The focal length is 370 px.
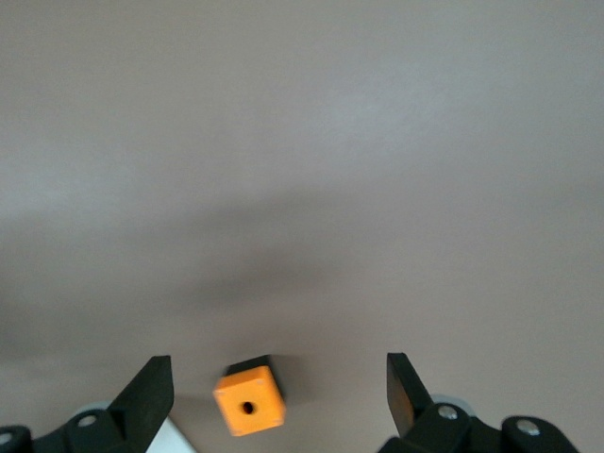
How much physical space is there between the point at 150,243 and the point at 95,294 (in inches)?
4.99

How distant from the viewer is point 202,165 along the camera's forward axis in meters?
0.506

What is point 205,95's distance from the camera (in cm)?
48.6

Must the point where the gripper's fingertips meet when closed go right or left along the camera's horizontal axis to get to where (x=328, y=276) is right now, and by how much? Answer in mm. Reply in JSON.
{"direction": "right", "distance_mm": 46}

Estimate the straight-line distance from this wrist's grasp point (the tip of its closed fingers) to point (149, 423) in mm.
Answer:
57

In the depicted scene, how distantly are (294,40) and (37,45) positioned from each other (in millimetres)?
347

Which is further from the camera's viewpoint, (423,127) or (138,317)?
(138,317)

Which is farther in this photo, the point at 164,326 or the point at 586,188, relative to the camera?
the point at 164,326

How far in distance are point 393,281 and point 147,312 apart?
0.373 m

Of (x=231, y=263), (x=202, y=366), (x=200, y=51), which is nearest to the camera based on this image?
(x=200, y=51)

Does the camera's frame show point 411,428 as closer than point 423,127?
Yes

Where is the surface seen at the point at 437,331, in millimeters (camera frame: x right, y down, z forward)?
(195, 153, 535)

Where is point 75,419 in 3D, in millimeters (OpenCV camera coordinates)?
(-66, 55, 104)

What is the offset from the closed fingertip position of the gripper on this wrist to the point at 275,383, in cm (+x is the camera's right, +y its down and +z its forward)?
(-3.3, 17.5, 38.4)

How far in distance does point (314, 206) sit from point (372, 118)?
0.139 metres

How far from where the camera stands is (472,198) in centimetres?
49.2

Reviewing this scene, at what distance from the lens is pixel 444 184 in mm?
490

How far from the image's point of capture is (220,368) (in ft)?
1.871

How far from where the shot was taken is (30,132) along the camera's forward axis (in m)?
0.511

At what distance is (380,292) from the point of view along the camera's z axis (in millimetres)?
528

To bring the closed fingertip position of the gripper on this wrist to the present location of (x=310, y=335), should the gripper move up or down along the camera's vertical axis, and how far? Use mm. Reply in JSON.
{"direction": "down", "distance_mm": 102}

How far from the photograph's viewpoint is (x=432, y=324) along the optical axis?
20.97 inches

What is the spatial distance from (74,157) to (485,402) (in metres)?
0.708

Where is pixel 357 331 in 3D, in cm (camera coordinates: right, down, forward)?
(7.9, 15.4, 54.3)

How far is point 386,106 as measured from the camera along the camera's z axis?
0.474m

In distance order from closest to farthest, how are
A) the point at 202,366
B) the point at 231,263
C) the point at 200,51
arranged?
the point at 200,51, the point at 231,263, the point at 202,366

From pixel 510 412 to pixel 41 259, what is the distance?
75.4 cm
